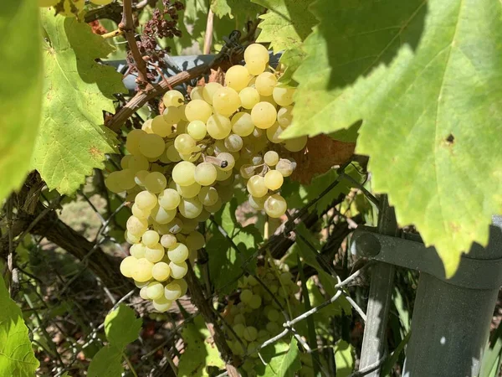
In this photo, of the grape cluster @ [258, 312] and the large green leaf @ [74, 104], the more distant one is the grape cluster.
Edge to edge, the bunch of green grapes @ [201, 167] spans 0.11 m.
In camera coordinates, the bunch of green grapes @ [201, 167] has a depth of 0.44 m.
